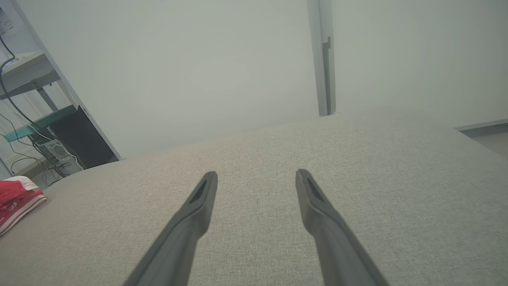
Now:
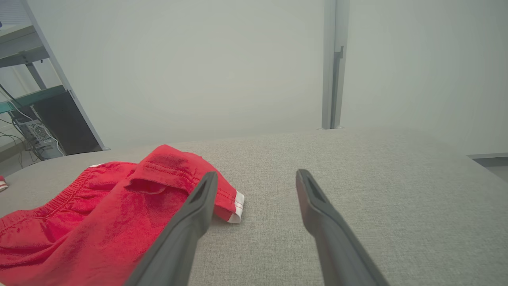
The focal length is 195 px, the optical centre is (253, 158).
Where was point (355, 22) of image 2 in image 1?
[338, 12]
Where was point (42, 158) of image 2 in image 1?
[63, 175]
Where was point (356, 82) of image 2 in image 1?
[347, 69]
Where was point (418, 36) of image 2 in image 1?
[401, 17]
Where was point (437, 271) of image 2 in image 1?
[407, 219]
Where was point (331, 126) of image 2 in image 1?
[328, 112]
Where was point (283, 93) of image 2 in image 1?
[278, 87]
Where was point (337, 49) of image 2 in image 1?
[324, 40]
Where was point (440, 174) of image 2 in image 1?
[417, 144]
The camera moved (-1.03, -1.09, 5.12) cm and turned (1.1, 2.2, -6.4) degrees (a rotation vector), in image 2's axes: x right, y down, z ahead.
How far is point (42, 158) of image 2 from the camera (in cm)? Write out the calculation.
Same point in image 1: (63, 175)
Lens distortion: too large to triangulate
Depth ~ 110.0 cm
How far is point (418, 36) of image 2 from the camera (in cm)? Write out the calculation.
Same point in image 1: (401, 17)
Lens distortion: too large to triangulate
Depth ~ 56.5 cm
